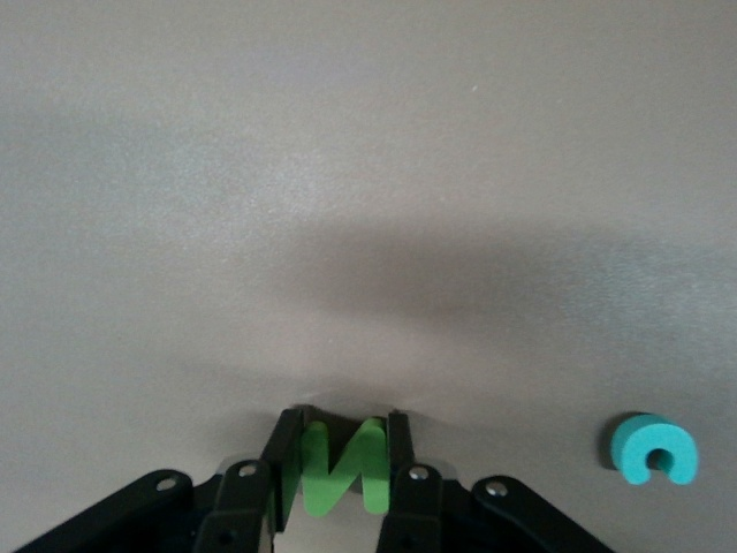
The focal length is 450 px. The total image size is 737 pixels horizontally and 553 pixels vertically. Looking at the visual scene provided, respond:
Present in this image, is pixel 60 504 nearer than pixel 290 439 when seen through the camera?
No

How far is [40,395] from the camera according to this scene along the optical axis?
0.534 ft

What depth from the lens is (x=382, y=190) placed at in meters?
0.150

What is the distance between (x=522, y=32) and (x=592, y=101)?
0.105 feet

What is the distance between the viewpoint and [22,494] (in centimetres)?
16.7

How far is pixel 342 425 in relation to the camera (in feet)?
0.523

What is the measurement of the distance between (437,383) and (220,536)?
8.7cm

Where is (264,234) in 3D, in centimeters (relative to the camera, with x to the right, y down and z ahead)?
(-3.7, -1.6, 15.4)

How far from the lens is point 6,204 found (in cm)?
15.6

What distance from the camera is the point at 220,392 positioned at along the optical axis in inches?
6.30

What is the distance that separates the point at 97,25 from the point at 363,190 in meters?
0.105

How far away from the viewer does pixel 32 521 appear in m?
0.168

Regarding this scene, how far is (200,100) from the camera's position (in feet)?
0.492

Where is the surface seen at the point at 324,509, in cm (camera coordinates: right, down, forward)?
(-1.7, 7.9, 15.5)

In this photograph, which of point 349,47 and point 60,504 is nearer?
point 349,47

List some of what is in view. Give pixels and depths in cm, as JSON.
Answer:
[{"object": "teal letter", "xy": [653, 451], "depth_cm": 15.5}, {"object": "green letter", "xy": [342, 467], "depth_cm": 15.3}]
